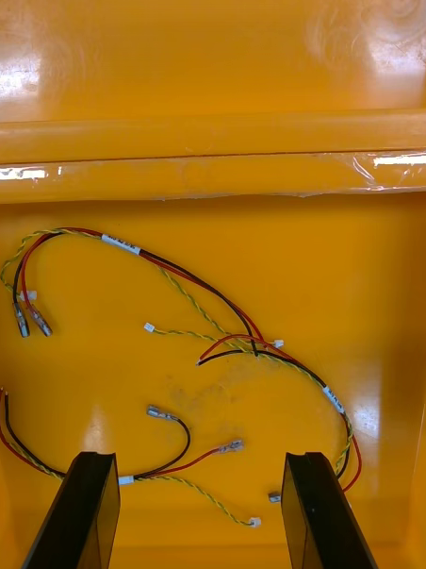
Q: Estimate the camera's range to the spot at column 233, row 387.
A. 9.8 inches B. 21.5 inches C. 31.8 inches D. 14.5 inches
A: A
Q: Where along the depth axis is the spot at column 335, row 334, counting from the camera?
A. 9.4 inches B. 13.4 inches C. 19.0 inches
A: A
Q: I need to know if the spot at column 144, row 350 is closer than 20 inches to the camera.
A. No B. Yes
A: B
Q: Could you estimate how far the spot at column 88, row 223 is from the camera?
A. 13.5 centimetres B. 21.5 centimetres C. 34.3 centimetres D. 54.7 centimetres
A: B
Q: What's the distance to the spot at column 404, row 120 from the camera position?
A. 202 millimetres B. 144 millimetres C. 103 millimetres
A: B
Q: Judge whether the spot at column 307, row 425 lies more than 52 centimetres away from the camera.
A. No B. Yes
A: A
